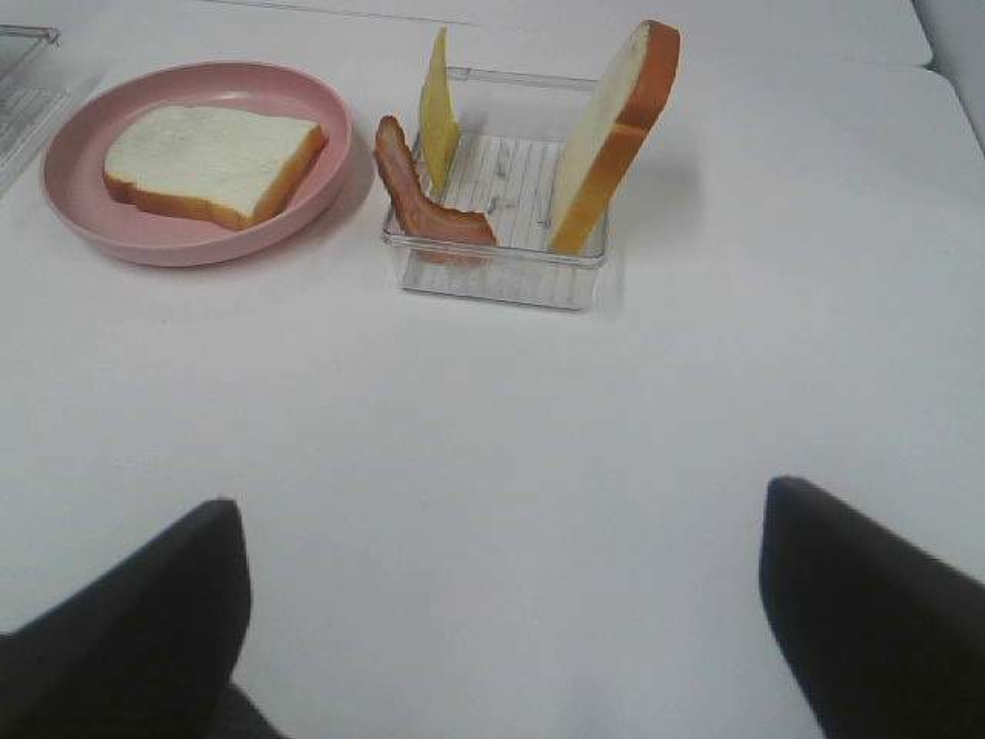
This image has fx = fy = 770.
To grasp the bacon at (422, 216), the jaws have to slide left.
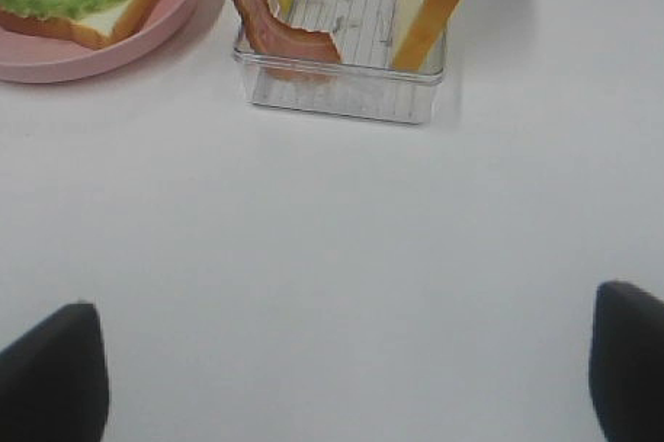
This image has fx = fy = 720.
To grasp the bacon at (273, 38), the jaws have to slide left.
